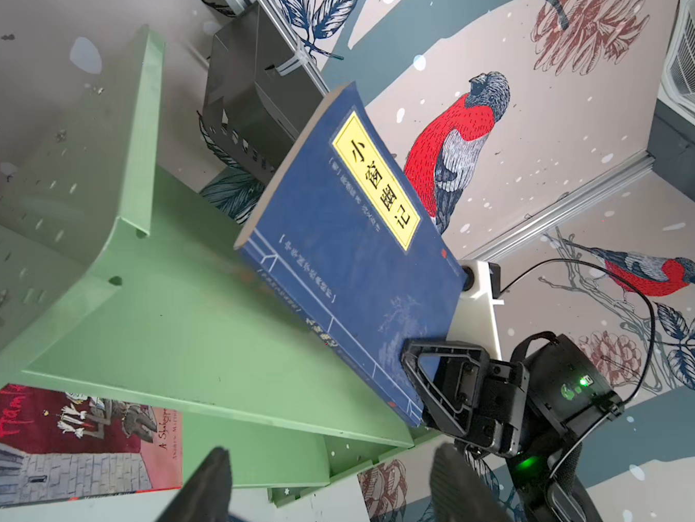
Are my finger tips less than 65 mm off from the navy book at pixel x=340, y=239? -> no
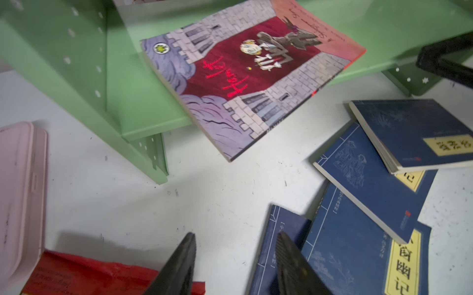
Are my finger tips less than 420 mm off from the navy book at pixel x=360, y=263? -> yes
